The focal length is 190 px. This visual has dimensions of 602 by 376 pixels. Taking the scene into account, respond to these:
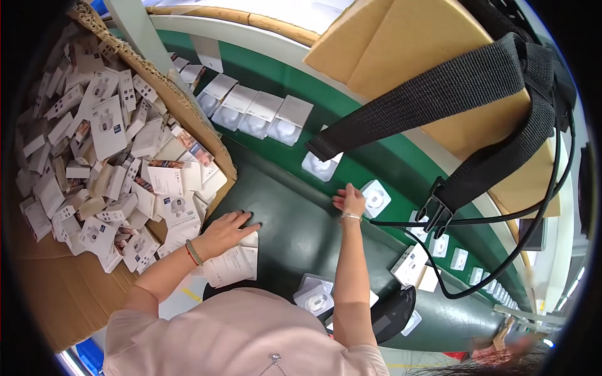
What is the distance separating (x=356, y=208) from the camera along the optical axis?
441mm

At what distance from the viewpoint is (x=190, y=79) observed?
514mm

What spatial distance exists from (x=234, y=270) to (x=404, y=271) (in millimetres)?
506

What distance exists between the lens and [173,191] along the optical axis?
1.332 ft

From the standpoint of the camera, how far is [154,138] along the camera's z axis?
1.177 ft

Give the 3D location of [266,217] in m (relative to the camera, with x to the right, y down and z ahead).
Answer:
(-0.096, 0.078, 0.542)

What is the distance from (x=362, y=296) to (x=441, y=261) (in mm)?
495

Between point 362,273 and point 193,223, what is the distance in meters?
0.40

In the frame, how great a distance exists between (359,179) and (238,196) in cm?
35.5

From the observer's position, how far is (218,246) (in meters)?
0.36

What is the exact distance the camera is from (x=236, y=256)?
1.442 feet

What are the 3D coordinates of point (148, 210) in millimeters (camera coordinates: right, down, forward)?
(-419, 57, 413)

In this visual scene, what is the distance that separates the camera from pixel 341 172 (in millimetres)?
548

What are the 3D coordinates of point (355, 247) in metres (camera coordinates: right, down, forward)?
(0.122, 0.125, 0.393)

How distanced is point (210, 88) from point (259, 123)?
0.22m

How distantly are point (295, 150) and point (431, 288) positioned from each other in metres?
0.68

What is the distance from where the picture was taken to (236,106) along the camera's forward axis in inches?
20.85

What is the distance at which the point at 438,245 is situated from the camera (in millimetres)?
546
